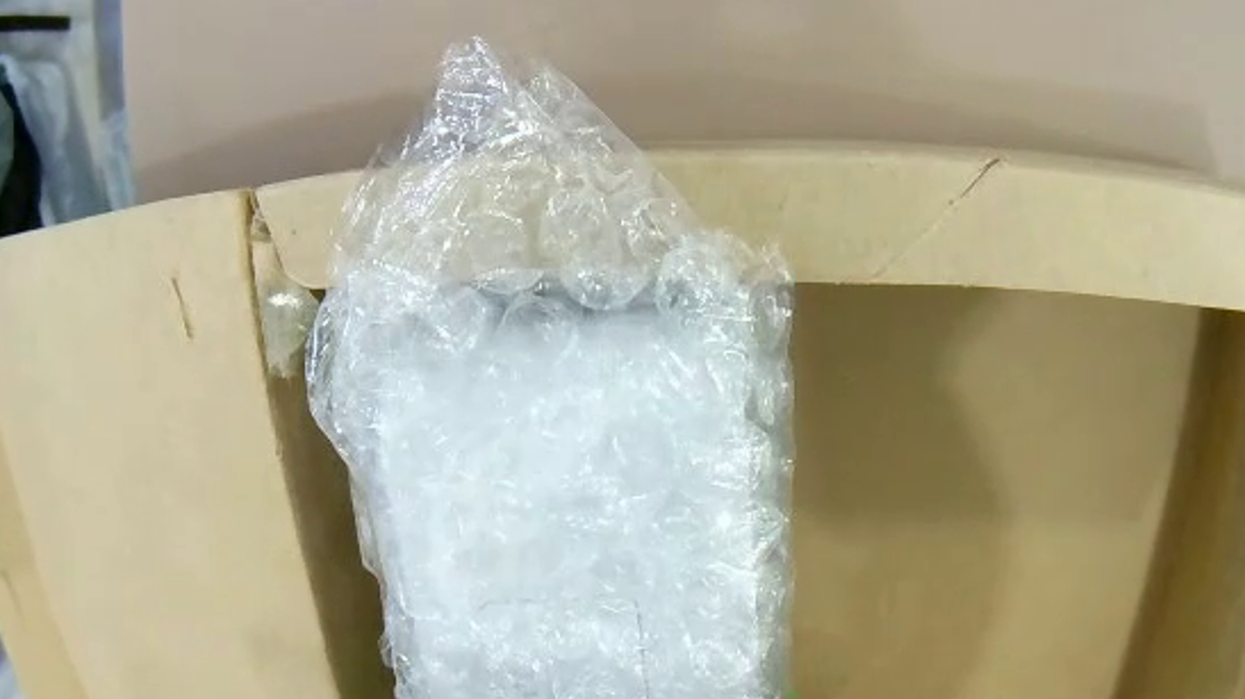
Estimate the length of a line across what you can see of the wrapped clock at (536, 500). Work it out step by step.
Physical span: about 5.1 cm
Opposite edges: (354, 508), (788, 491)
Span in the image = sqrt((788 - 354)^2 + (508 - 491)^2) = 434 px
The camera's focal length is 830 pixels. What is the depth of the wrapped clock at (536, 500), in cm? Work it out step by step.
Depth = focal length * physical span / span in the image = 830 * 5.1 / 434 = 9.8 cm
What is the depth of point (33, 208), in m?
1.03
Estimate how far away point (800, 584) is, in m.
0.21
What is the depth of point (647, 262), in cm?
8.4
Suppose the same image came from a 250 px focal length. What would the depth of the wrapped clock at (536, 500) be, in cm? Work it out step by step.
Depth = focal length * physical span / span in the image = 250 * 5.1 / 434 = 2.9 cm
